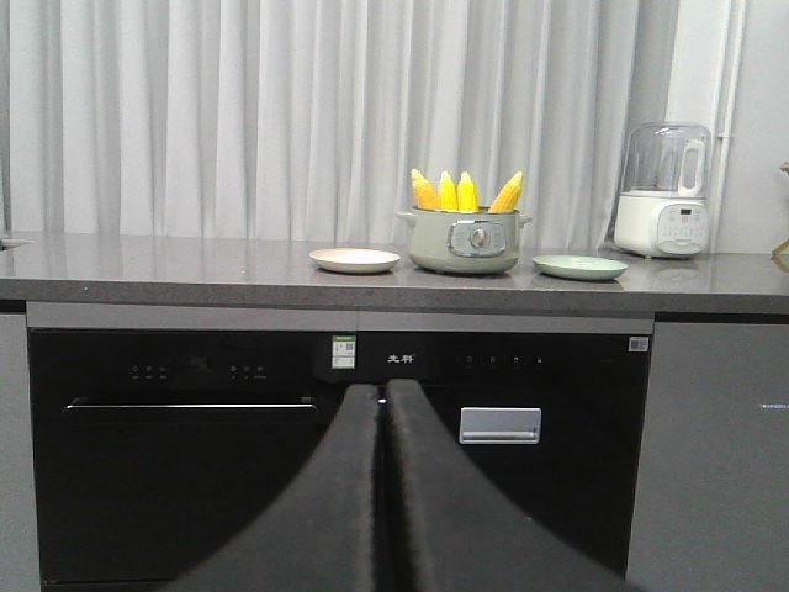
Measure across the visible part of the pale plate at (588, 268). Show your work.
Actual size ≈ 18.0 cm
Opposite edges: (535, 264), (624, 271)
Size in pixels = sqrt((624 - 535)^2 + (271 - 264)^2) = 89 px
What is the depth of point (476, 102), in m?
1.730
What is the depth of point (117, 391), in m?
1.121
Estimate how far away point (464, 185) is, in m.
1.412
